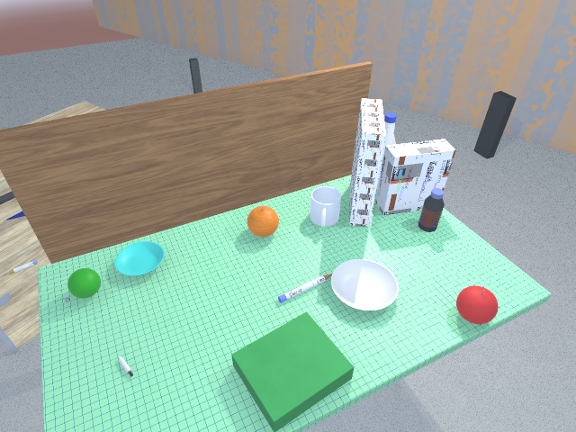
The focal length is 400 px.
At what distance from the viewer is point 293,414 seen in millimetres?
694

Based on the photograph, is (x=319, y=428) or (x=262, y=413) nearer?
(x=262, y=413)

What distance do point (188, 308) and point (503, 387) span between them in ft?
4.028

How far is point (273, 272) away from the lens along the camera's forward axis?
96.9cm

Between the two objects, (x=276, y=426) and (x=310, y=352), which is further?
(x=310, y=352)

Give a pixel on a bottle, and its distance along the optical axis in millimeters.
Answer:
(431,211), 1038 millimeters

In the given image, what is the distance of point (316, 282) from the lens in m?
0.929

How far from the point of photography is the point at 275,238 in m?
1.061

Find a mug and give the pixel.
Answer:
(322,210)

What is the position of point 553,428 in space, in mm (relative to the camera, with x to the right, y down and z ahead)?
(893, 715, 1354)

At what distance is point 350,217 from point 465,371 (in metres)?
0.874

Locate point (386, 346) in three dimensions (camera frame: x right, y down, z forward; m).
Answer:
(0.200, 0.265, 0.817)

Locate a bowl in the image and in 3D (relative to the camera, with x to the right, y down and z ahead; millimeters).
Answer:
(139, 258), at (-365, 106, 995)

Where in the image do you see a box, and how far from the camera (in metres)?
[292,370], 0.731 metres

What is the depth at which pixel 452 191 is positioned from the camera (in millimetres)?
2371

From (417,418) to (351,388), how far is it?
2.610 ft

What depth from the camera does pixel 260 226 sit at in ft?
3.324

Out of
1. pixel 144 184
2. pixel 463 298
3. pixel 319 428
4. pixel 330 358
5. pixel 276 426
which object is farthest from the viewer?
pixel 319 428

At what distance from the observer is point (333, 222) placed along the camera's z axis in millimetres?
1097

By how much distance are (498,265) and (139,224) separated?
1008 mm

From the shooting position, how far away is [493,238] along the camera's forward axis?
6.763ft
